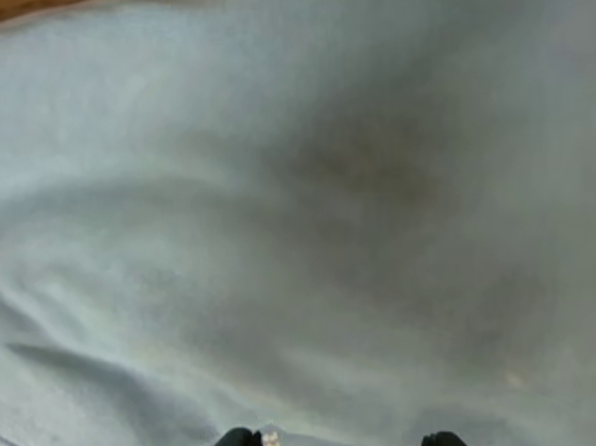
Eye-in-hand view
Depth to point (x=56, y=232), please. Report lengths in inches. 8.2 inches.
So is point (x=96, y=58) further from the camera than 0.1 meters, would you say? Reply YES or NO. YES.
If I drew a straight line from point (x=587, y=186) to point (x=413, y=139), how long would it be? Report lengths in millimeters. 61 millimeters.
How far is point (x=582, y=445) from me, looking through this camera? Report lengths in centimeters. 22.7 centimeters.
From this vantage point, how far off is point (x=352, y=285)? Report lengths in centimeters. 20.6 centimeters.
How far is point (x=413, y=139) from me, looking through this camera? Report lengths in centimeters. 18.5 centimeters.
